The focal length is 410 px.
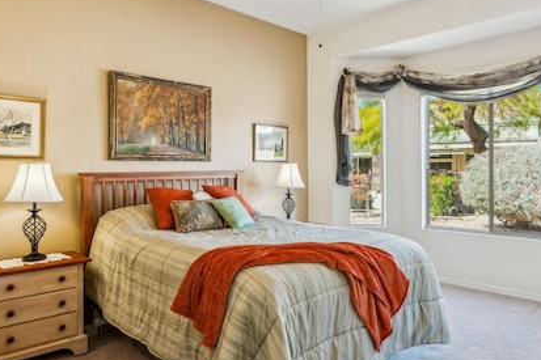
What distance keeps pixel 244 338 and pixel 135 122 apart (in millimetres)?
2538

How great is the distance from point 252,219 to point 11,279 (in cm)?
184

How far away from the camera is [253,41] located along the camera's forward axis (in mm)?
4767

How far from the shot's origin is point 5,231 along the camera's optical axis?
3210mm

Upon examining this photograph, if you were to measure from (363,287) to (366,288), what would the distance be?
0.09ft

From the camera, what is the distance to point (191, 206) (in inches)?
137

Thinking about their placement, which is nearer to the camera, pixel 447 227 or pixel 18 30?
pixel 18 30

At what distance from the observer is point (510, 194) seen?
4289 mm

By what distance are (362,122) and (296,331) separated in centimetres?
369

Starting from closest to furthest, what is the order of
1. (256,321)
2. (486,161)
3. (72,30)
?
(256,321)
(72,30)
(486,161)

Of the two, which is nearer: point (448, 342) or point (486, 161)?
point (448, 342)

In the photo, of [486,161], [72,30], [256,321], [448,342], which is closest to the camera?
[256,321]

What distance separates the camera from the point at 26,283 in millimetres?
2826

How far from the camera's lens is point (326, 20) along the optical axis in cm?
476

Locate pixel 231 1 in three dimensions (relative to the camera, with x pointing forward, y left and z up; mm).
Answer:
(4309, 410, 1902)

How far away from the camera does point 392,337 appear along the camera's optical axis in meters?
2.50

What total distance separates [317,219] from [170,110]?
89.8 inches

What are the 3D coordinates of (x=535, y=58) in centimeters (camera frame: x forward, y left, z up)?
(386, -264, 122)

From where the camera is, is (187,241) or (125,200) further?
(125,200)

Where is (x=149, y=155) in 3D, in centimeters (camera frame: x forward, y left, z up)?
(394, 113, 24)

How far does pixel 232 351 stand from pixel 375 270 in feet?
3.12

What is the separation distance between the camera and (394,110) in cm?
502

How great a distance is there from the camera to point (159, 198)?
359 cm
